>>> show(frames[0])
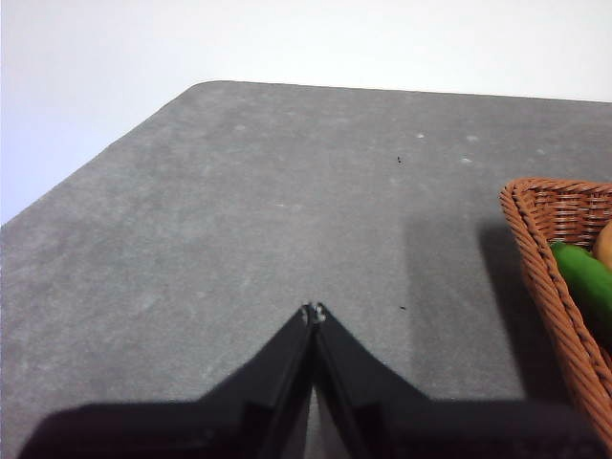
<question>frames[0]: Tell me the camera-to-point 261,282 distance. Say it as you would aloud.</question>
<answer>thirteen inches</answer>
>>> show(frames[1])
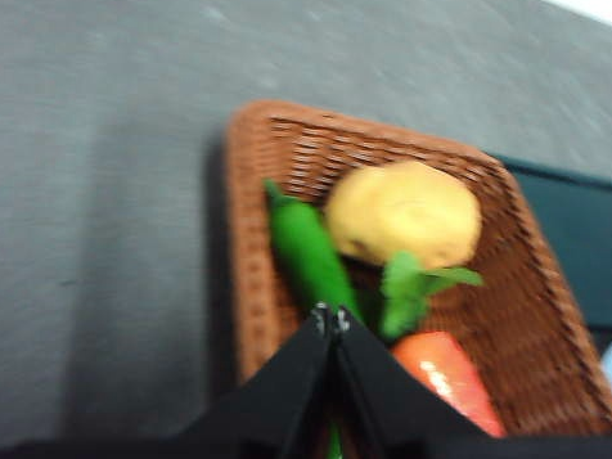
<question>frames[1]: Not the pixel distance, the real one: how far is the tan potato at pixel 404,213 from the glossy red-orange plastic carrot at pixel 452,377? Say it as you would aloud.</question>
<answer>three inches</answer>
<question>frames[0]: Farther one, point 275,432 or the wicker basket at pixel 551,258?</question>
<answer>the wicker basket at pixel 551,258</answer>
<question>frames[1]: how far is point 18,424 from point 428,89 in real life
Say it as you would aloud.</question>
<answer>seventeen inches</answer>
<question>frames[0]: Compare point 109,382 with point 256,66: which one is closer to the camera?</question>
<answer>point 109,382</answer>
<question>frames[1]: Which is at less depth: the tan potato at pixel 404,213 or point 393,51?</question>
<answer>the tan potato at pixel 404,213</answer>
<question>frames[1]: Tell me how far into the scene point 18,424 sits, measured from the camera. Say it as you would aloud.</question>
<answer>ten inches</answer>
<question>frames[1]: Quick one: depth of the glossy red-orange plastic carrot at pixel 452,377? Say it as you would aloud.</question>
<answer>eleven inches</answer>
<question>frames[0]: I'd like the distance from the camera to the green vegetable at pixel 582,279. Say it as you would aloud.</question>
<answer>eleven inches</answer>
